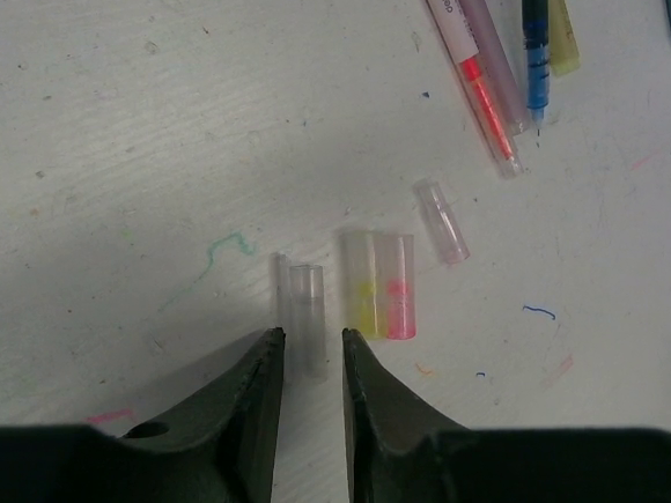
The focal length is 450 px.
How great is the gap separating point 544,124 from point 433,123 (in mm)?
65

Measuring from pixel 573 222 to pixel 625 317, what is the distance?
0.231ft

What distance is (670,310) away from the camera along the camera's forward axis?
0.265 metres

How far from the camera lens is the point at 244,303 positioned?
14.8 centimetres

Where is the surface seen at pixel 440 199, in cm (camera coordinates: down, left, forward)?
(-2.1, -4.2, 18.1)

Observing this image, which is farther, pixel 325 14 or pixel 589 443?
pixel 325 14

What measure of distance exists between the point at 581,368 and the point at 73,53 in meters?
0.253

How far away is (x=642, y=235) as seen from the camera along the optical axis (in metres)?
0.247

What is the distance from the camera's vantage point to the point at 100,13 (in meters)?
0.126

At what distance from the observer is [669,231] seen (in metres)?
0.259

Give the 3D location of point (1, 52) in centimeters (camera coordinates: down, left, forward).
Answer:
(-5.1, 8.5, 11.6)

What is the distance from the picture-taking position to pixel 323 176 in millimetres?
159

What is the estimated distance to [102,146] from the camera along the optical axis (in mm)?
127

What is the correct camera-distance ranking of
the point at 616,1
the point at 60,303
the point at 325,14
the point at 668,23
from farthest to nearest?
the point at 668,23, the point at 616,1, the point at 325,14, the point at 60,303

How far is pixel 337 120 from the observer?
16.0cm

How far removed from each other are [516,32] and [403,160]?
0.278 ft

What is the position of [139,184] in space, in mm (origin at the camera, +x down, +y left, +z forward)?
(-20, 57, 132)

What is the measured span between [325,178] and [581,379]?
175 millimetres

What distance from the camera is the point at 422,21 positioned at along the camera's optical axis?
0.572 feet

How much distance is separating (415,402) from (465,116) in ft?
0.448

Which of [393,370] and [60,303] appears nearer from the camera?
[60,303]

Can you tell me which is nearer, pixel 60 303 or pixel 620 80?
pixel 60 303

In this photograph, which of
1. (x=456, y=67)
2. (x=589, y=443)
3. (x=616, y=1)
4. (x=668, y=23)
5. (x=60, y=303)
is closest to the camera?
(x=589, y=443)
